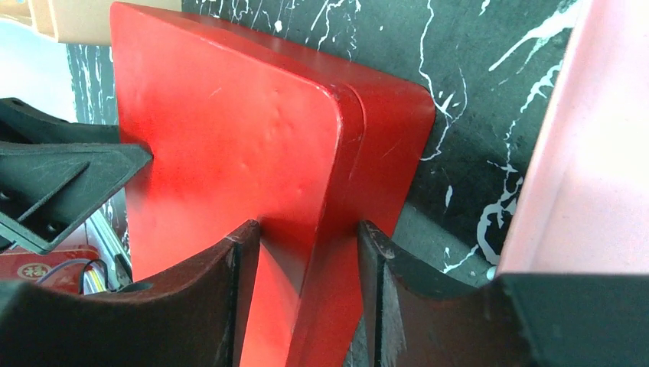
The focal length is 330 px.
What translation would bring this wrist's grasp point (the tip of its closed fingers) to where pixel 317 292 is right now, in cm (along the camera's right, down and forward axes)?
(0.4, 2.9, -0.1)

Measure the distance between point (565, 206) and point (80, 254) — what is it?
83.9 cm

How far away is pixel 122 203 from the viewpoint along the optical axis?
1.682ft

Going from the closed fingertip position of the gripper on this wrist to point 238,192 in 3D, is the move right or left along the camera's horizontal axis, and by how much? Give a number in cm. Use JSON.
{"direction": "left", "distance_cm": 3.3}

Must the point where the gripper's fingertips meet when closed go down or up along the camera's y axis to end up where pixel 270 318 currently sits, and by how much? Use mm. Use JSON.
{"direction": "down", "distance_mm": 45}

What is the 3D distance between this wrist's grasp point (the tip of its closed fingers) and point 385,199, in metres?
0.037

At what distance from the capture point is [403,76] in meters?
0.155

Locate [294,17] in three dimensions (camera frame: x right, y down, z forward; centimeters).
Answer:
(-1.8, -9.9, 19.3)

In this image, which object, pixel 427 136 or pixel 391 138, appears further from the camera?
pixel 427 136

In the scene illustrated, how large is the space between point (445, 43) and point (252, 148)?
0.307 ft

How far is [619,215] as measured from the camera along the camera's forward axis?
0.111m

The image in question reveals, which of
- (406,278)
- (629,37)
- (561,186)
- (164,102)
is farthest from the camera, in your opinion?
(164,102)

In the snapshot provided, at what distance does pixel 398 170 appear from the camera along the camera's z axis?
0.147 meters

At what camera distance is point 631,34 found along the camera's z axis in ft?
0.327

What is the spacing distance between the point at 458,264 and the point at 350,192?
7.0 cm

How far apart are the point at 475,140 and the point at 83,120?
0.650 m

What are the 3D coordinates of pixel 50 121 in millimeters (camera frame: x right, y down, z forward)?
(-212, -51, 253)

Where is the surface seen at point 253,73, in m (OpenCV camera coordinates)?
(-0.028, -0.045, 0.131)

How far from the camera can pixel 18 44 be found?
1.654 feet

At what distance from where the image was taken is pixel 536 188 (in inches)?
4.94

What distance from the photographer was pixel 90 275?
2.246 feet

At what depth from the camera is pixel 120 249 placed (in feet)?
1.990

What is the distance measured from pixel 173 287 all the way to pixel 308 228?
62 millimetres

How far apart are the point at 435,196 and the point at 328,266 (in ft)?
0.200

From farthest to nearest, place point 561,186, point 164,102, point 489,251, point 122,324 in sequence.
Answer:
point 164,102, point 489,251, point 561,186, point 122,324

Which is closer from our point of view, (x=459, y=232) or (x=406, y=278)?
(x=406, y=278)

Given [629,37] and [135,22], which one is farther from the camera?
[135,22]
